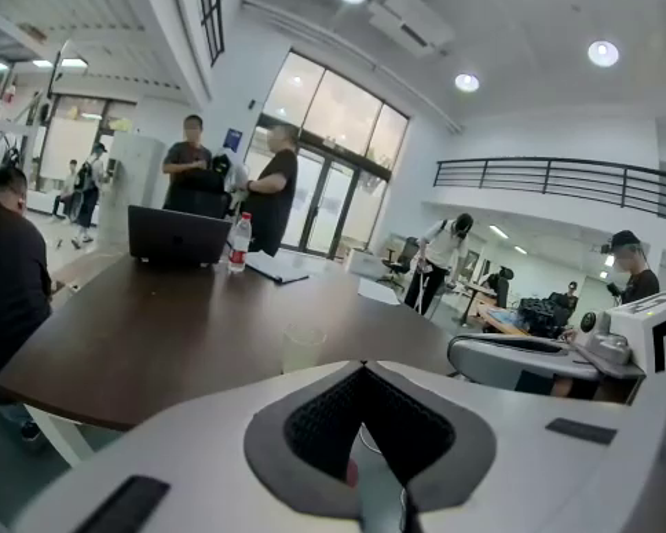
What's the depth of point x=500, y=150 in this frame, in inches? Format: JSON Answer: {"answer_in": 126.8}
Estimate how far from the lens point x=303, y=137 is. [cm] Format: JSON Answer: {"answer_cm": 380.7}
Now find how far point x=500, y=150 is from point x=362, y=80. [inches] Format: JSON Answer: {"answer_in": 134.5}
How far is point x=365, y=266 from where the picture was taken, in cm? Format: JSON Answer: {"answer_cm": 430.5}
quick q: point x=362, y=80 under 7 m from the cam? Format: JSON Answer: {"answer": true}
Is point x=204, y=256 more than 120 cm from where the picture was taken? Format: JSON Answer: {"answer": false}
